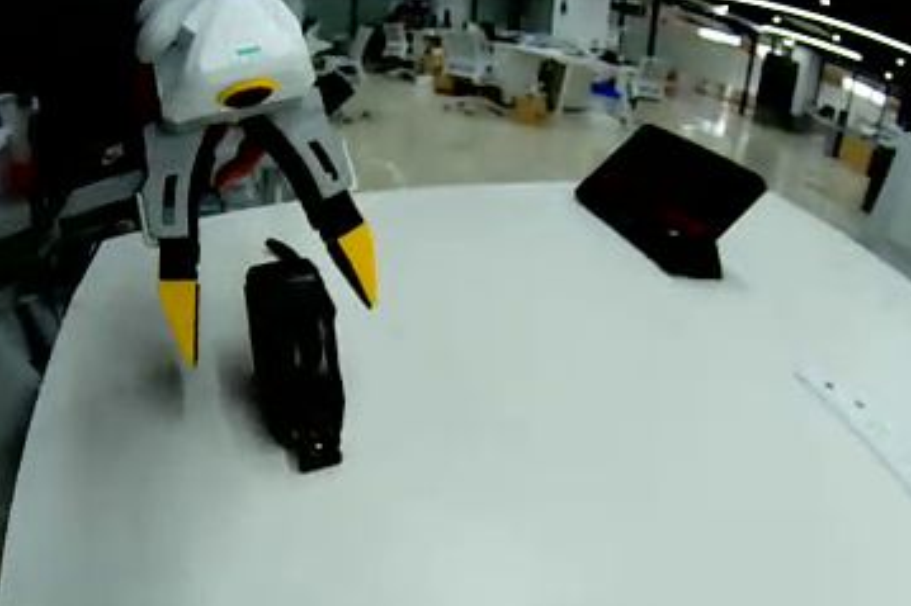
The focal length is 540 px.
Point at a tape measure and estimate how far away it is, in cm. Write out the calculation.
Location: (295, 353)
Edge pixels: (252, 360), (335, 349)
Size in the image = √((335 - 252)² + (360 - 349)²) = 84 px
Actual size ≈ 4.6 cm
Depth = focal length · actual size / size in the image = 540 · 4.6 / 84 = 29.6 cm
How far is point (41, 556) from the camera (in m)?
0.219
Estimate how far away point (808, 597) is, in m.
0.208
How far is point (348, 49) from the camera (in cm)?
475.9
